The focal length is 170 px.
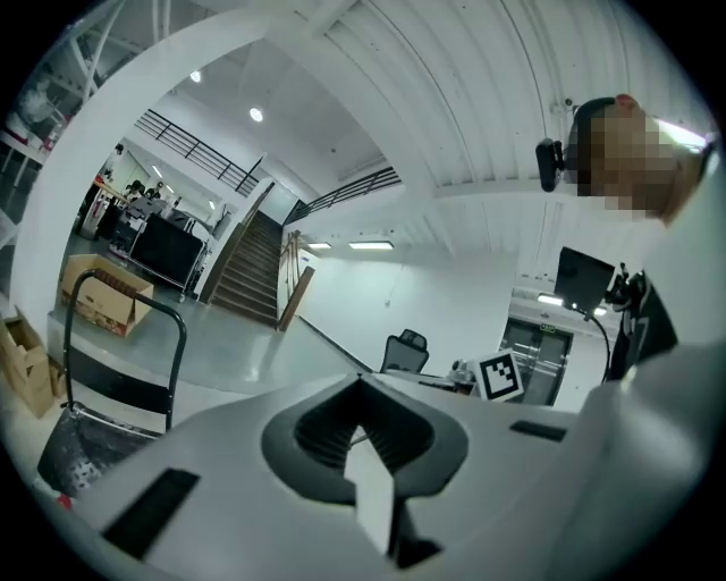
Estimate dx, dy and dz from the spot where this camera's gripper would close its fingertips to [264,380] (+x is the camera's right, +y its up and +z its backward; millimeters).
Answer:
(-813, -720, -1139)

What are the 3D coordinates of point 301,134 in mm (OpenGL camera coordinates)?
(-1892, 5030, -4256)

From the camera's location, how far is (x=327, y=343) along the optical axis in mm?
3639

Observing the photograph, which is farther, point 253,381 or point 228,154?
point 228,154

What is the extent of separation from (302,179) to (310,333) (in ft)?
20.757

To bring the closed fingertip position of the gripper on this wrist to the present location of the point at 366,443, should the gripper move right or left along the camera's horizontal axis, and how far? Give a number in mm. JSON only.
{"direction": "right", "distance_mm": 60}

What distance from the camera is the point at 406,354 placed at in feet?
5.713

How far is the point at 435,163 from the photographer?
59.13 inches

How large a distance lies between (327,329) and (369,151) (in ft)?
17.759

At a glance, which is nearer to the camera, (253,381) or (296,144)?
(253,381)

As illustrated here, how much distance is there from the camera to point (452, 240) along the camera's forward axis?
2379mm

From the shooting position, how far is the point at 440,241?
275.3 cm

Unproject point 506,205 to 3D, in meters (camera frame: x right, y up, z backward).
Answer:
(1.655, 0.948, -1.473)

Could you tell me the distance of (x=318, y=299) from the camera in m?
4.764

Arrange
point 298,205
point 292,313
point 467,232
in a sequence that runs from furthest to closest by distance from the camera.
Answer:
point 298,205 → point 292,313 → point 467,232

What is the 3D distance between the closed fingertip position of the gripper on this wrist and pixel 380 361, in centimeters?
293.1

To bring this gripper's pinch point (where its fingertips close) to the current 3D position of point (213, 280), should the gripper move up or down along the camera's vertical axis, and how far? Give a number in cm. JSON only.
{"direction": "up", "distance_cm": 18.3}

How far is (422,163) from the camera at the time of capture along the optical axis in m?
1.540

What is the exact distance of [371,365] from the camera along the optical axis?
2.847m

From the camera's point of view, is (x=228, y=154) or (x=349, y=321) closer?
(x=349, y=321)

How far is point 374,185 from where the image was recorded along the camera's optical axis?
3.253m

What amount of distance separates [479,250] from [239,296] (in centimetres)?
407.6

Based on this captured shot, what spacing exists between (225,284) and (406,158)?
322.9cm

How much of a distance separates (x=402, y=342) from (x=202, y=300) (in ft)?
9.026

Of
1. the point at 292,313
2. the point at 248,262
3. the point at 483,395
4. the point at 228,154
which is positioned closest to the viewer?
the point at 483,395

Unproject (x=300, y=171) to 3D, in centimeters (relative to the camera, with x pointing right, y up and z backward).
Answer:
(-228.6, 452.3, -562.6)

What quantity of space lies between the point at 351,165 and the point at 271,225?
11.565ft
